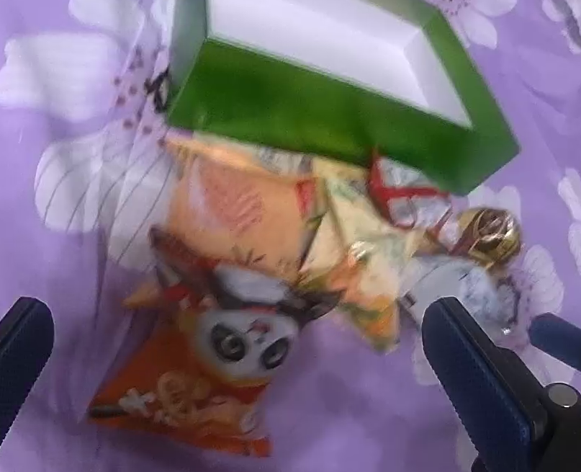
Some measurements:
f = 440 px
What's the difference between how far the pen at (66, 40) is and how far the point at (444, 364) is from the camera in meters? I can't see the pen here.
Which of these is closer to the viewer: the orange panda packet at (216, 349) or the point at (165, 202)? The orange panda packet at (216, 349).
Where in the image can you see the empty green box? (317, 104)
